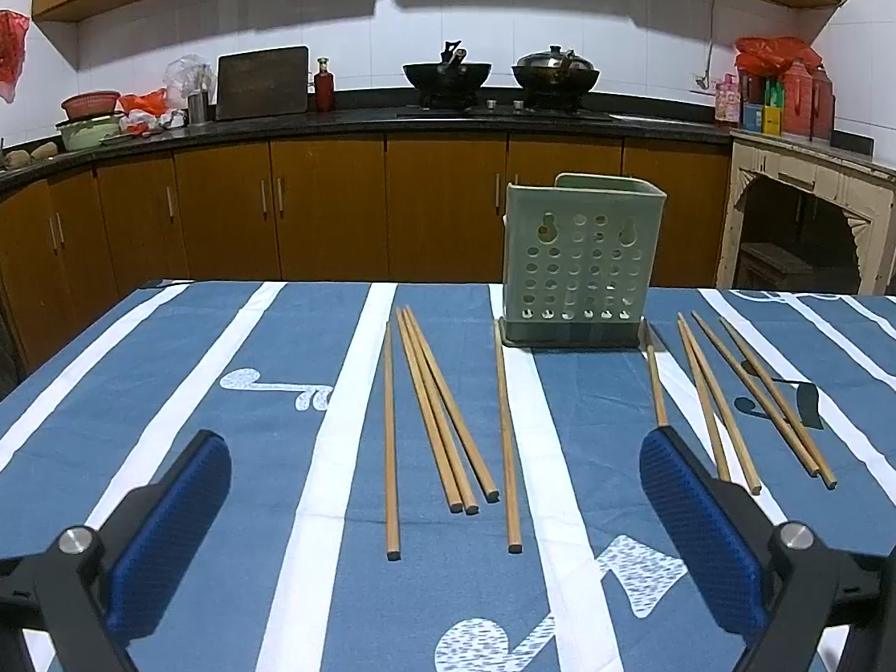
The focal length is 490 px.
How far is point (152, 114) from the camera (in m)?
1.860
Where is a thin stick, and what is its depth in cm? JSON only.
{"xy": [504, 406], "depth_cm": 34.9}
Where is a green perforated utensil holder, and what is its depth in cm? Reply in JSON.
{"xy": [580, 243], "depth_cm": 39.3}
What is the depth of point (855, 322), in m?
0.469
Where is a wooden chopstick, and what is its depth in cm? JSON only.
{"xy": [750, 356], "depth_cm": 40.1}
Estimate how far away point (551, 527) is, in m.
0.245
